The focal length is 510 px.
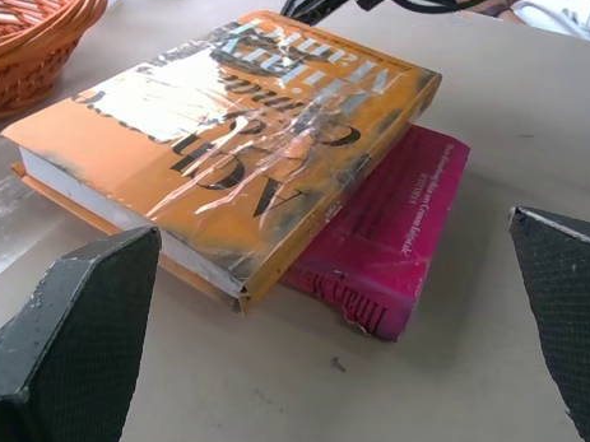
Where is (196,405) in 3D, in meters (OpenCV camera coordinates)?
(-0.040, 0.075, 0.204)

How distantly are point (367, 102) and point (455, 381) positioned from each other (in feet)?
0.54

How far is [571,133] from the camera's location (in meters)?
0.41

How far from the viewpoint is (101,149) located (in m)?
0.24

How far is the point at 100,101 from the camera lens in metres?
0.28

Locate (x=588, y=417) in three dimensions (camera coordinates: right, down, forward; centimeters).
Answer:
(4.5, 3.0, 7.7)

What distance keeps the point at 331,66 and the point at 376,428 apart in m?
0.23

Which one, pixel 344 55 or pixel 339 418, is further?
pixel 344 55

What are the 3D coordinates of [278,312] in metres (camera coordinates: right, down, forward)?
(-0.008, 0.044, 0.243)

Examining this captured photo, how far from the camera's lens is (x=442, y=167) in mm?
301

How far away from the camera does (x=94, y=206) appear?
0.23 meters

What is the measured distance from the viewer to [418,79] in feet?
1.07

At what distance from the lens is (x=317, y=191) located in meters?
0.24

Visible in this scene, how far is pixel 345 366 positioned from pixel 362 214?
0.08 meters

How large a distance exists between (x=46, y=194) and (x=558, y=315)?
0.24m

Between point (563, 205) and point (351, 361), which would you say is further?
point (563, 205)

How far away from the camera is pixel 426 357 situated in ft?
0.76

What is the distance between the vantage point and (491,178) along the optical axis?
0.35 m

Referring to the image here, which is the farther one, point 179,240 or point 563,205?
point 563,205

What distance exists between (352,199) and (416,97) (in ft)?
0.29

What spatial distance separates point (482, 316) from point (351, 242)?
0.254ft
